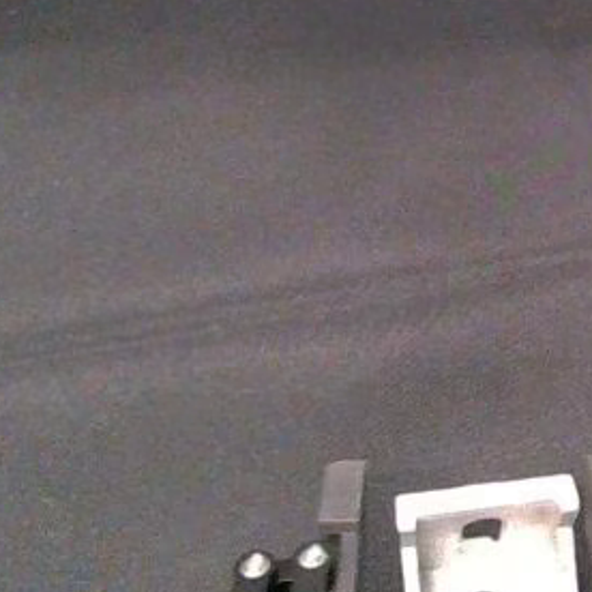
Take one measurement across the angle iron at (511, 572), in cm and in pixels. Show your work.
Real size ≈ 3.5 cm
Edge pixels: (402, 574), (576, 571)
Size in the image = √((576 - 402)² + (574 - 571)²) = 174 px
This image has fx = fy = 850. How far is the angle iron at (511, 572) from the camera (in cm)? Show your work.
Depth = focal length × real size / size in the image = 850 × 3.5 / 174 = 17.1 cm
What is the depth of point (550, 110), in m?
0.290
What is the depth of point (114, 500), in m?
0.203
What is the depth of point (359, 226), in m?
0.258
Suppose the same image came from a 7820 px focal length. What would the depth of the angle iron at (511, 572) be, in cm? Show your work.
Depth = focal length × real size / size in the image = 7820 × 3.5 / 174 = 157.3 cm
